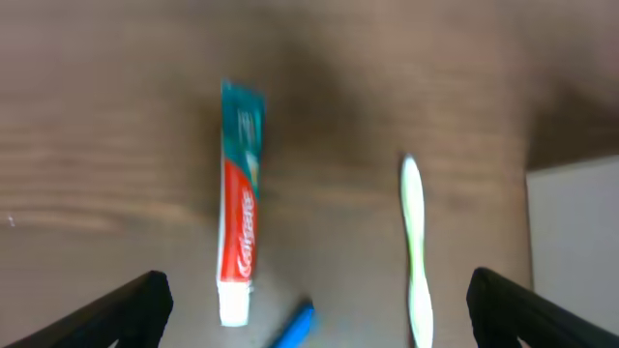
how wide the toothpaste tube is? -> 2.1 cm
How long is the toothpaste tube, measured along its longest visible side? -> 14.8 cm
